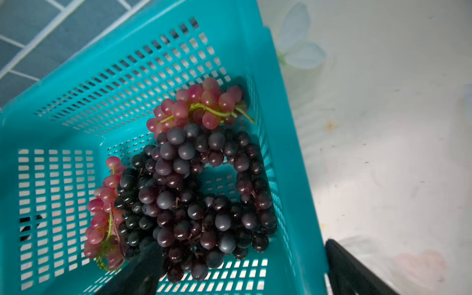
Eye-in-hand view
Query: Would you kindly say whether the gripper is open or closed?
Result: Open
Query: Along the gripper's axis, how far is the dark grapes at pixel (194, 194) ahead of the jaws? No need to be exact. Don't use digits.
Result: four inches
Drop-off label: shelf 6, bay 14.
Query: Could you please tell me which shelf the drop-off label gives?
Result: The label gives shelf 6.
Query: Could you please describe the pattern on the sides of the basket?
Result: Rows of small slots
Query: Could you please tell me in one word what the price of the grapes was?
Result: Unknown
